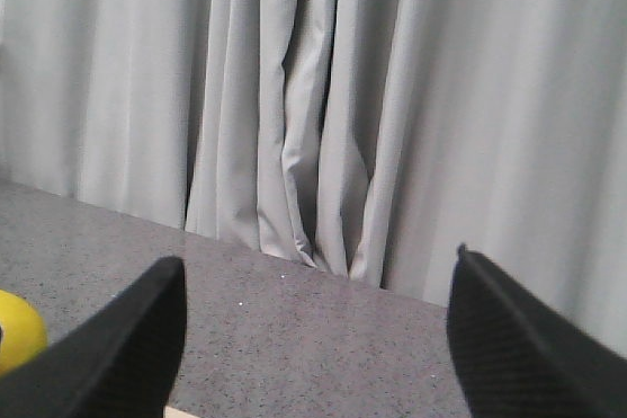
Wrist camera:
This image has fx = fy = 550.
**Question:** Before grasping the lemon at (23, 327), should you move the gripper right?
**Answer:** nope

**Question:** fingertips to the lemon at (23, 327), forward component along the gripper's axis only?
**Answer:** 8.7 inches.

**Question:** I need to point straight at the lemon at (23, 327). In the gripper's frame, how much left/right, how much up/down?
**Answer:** 8.2 inches left / 7.3 inches down.

